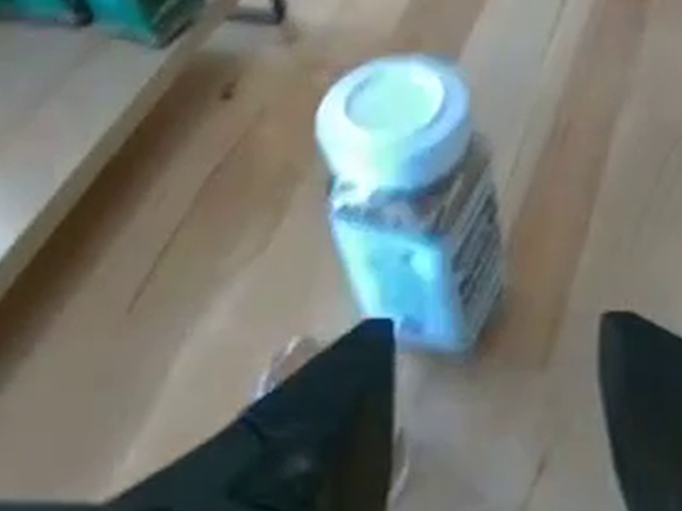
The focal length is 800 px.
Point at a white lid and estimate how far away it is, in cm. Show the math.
Location: (401, 122)
Endpoints: (317, 122), (470, 122)
Size in the image = 470 - 317 = 153 px
Real size ≈ 4.3 cm
Depth = focal length · real size / size in the image = 800 · 4.3 / 153 = 22.5 cm
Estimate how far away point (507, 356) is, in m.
0.293
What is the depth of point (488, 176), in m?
0.257
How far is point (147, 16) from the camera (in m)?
0.363
